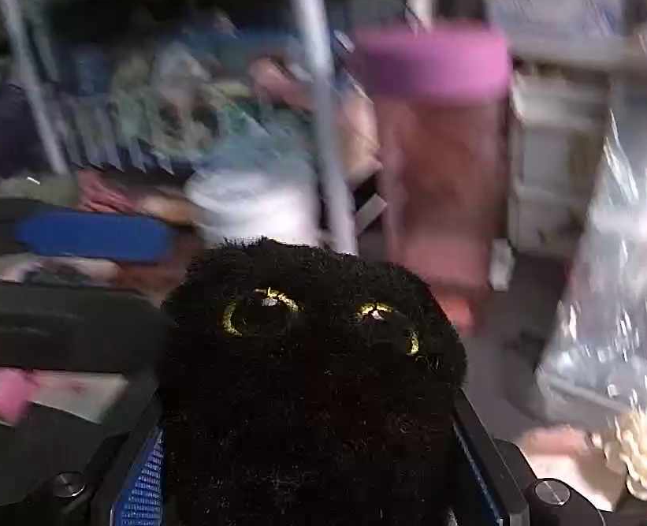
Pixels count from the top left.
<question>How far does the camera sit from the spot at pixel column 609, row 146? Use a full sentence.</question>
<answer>In camera coordinates, the spot at pixel column 609, row 146 has a depth of 0.225m.</answer>
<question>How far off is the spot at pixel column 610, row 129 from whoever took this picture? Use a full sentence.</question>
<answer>The distance between the lens and the spot at pixel column 610, row 129 is 0.225m.</answer>
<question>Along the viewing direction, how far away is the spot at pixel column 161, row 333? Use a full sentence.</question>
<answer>The camera is separated from the spot at pixel column 161, row 333 by 0.093m.</answer>
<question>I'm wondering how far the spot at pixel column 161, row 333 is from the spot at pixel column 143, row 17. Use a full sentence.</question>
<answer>In the real scene, the spot at pixel column 143, row 17 and the spot at pixel column 161, row 333 are separated by 0.560m, point to point.</answer>
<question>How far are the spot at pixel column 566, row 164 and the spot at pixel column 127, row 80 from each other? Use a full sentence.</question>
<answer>Between the spot at pixel column 566, row 164 and the spot at pixel column 127, row 80, the distance is 0.361m.</answer>
